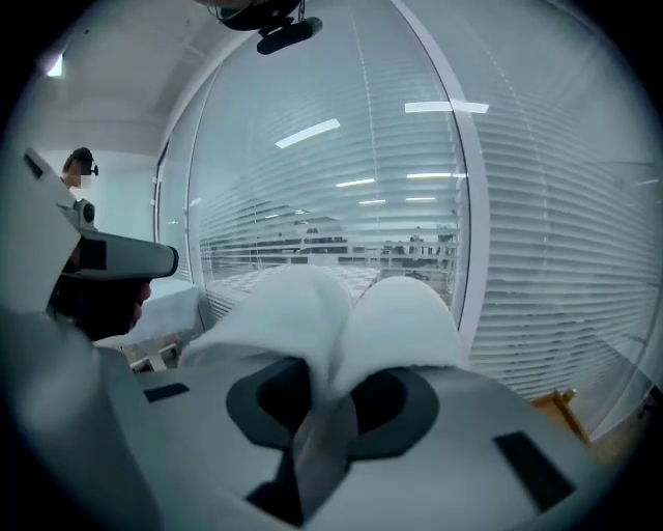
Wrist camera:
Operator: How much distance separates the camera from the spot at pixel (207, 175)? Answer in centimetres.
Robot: 50.2 centimetres
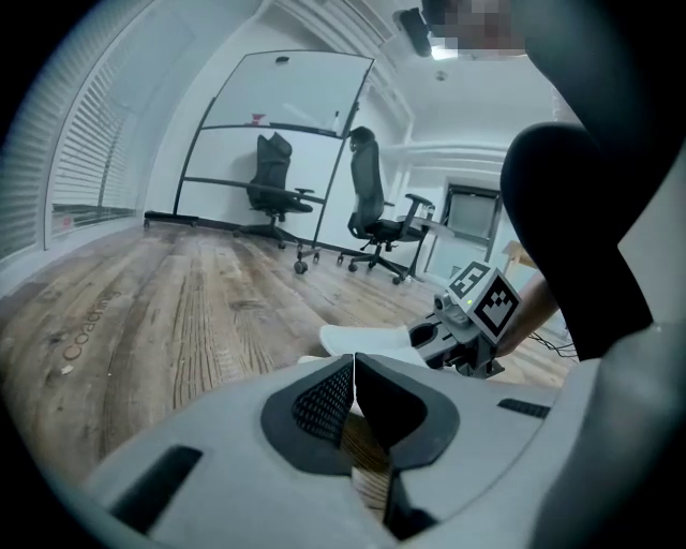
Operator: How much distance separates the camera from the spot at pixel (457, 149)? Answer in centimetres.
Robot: 168.5 centimetres
